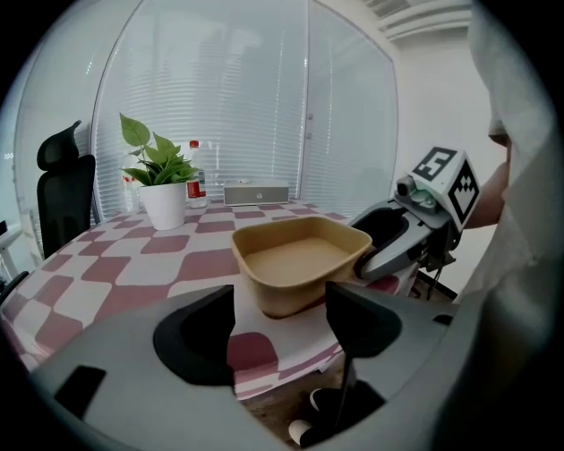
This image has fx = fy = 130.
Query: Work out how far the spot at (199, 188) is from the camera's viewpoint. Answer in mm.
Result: 400 millimeters
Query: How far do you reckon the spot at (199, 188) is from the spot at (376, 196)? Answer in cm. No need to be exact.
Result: 137 centimeters
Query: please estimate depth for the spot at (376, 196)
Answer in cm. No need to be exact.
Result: 111 centimeters
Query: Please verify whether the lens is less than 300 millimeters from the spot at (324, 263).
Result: Yes
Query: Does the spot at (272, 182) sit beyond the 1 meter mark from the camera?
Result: No
